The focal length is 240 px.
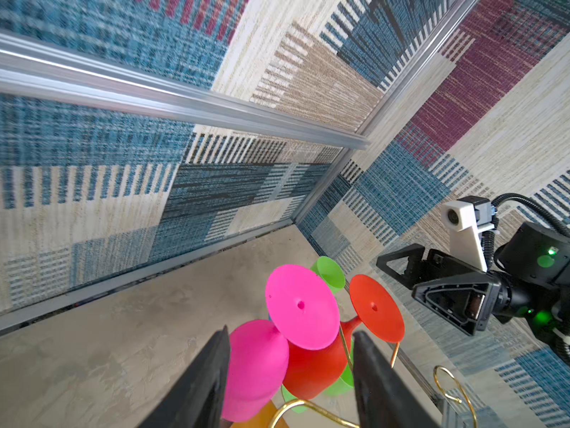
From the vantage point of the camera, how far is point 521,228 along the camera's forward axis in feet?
1.03

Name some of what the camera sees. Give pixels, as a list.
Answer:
- pink wine glass (254, 366)

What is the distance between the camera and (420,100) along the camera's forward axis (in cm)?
66.3

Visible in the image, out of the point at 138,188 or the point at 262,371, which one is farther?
the point at 138,188

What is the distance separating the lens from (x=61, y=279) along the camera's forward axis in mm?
410

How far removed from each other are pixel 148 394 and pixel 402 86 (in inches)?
34.18

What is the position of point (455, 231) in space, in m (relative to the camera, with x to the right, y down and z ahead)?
(0.231, 0.021, 0.319)

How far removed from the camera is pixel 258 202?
27.38 inches

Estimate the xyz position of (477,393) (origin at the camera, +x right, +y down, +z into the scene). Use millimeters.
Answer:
(561, 488, 698)

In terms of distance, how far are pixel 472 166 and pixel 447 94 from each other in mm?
192

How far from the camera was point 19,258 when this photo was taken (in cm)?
33.6

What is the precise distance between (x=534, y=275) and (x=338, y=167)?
0.59m

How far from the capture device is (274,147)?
1.768 ft

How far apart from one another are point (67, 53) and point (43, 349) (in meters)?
0.39

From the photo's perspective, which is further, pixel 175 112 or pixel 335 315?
pixel 175 112

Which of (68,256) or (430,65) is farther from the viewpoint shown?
(430,65)

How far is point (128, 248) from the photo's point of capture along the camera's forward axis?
0.47 metres

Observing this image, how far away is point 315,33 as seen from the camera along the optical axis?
1.184ft
